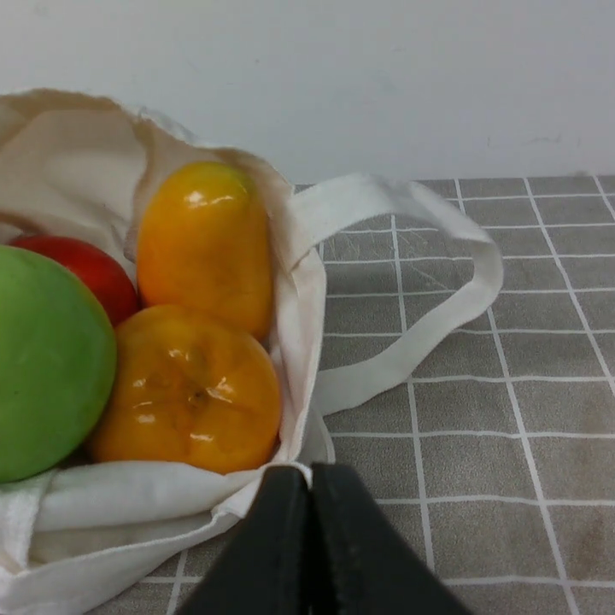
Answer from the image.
The orange fruit near (193, 412): how wide (centimetres)?
=> 6.6
Looking at this photo, is the bag near (52, 161) or the orange fruit near (193, 412) farther from where the picture was taken?
=> bag
